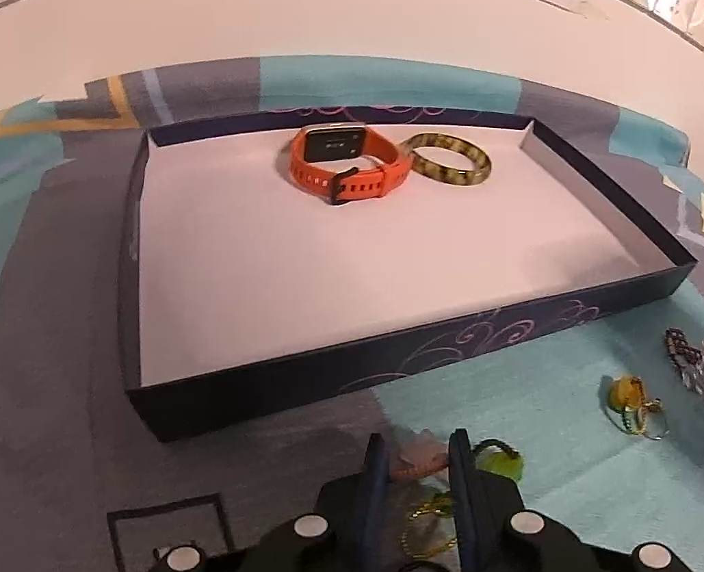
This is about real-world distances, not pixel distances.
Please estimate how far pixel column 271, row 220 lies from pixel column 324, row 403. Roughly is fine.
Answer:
Roughly 0.11 m in a straight line.
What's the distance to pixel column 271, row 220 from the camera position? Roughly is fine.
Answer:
About 0.21 m from the camera.
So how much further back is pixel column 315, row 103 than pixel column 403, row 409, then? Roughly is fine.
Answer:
I'd say 0.18 m.
